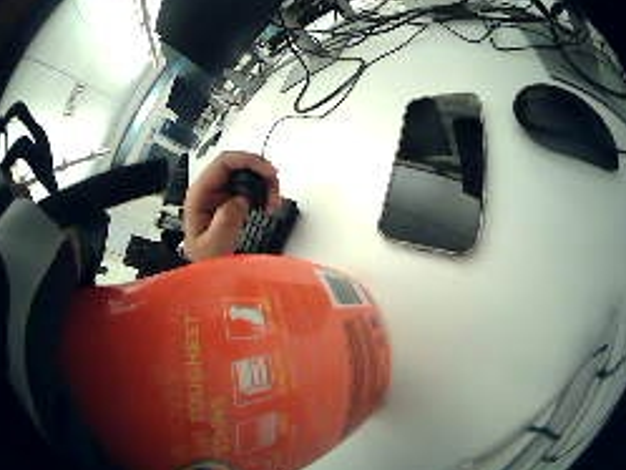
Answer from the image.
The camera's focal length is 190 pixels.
Depth to the spot at [295, 212], please. (Unit: centimetres)
20 centimetres

From this vantage point, how far off is the spot at [443, 322], in centimetres?
10 centimetres

What is the direct line distance between the spot at [438, 235] and the spot at [448, 330], in centimetres?
6 centimetres

quick check: the spot at [295, 300] or the spot at [438, 235] closer to cam?
the spot at [295, 300]

What is the depth value of the spot at [423, 227], in centimetres?
12 centimetres

